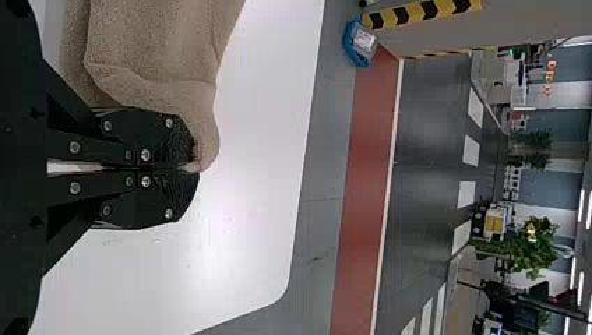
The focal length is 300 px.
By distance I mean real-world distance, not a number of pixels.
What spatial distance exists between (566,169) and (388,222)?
40.500 feet

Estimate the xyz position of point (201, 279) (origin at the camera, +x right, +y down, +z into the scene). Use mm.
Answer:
(-135, 155, 412)

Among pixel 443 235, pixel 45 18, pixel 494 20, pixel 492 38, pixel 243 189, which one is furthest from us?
pixel 443 235

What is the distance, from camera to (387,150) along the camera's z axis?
2913 mm

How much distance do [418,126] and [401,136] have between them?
0.562 m

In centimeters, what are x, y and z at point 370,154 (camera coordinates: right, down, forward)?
(60.9, -10.4, 263.7)

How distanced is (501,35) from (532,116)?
12.345 metres

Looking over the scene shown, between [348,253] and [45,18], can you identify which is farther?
[348,253]

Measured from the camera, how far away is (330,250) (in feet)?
7.323

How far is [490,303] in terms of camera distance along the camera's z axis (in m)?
9.969

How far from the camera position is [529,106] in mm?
11746

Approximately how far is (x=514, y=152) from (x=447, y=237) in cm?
920.7

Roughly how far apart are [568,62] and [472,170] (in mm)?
8041

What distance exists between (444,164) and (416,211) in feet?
4.529

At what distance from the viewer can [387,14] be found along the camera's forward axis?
2170mm

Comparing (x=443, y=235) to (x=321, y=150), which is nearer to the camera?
(x=321, y=150)

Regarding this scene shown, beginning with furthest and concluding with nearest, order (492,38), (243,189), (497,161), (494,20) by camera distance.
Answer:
(497,161) → (492,38) → (494,20) → (243,189)

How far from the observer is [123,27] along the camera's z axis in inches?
11.59

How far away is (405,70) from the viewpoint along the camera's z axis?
3100 millimetres

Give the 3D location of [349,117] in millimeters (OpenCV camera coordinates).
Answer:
(370, -363, 2282)

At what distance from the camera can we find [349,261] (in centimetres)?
249.9

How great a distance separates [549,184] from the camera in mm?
11697

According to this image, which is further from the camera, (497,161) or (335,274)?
(497,161)
